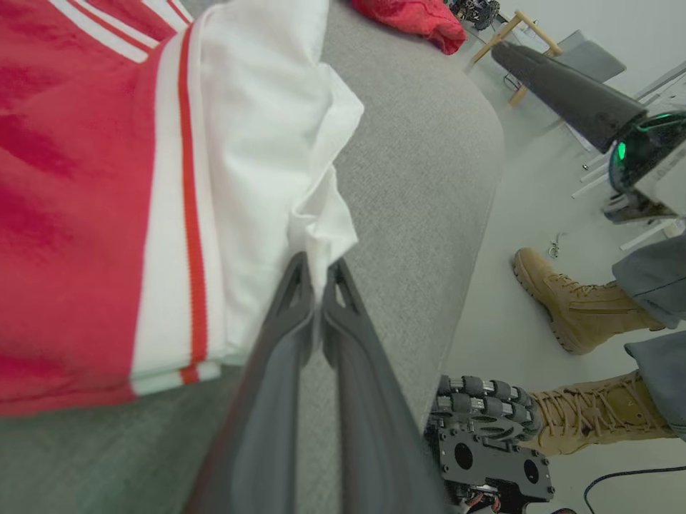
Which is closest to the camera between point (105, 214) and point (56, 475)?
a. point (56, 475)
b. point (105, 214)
a. point (56, 475)
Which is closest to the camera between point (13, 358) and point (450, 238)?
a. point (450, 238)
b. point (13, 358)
b. point (13, 358)
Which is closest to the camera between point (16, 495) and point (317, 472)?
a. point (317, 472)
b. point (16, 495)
b. point (16, 495)
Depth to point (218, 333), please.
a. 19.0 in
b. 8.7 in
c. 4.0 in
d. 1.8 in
c. 4.0 in
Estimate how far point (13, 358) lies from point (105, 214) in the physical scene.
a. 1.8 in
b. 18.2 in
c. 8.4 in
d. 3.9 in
a. 1.8 in
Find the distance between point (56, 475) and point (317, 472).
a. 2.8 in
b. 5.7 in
a. 2.8 in
